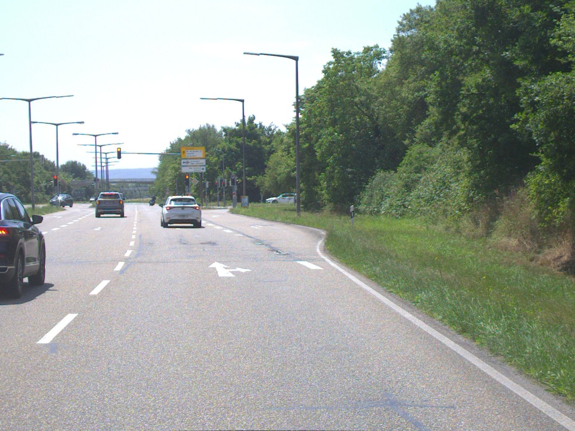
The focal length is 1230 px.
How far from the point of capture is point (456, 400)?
351 inches

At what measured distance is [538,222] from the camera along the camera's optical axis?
3099 centimetres

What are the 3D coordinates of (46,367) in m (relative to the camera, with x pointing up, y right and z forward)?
(-1.32, -2.10, 10.69)

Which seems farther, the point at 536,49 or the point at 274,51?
the point at 274,51

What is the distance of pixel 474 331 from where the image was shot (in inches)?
501

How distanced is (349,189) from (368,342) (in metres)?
65.8

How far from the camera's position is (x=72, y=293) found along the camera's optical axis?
18043 millimetres

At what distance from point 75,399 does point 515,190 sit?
30440 millimetres

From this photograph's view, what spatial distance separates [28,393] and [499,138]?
1229 inches

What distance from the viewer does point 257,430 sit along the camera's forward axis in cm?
780

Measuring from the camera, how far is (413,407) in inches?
340

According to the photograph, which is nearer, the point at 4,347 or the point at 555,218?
the point at 4,347

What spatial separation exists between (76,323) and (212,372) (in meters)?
4.16

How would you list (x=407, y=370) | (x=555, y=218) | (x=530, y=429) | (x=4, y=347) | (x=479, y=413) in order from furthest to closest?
(x=555, y=218) → (x=4, y=347) → (x=407, y=370) → (x=479, y=413) → (x=530, y=429)

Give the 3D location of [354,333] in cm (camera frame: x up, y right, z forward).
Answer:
(-125, 71, 1309)

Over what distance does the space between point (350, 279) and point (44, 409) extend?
507 inches

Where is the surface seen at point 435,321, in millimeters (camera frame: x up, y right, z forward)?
(-1219, 1702, 14217)

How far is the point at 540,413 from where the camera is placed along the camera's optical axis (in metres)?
8.47

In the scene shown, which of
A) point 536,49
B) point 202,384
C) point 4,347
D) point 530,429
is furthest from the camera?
point 536,49

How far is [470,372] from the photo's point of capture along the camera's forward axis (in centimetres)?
1025

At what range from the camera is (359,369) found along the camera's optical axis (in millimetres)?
10467

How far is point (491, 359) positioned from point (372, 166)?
6403cm

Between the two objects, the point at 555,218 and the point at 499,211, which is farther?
the point at 499,211
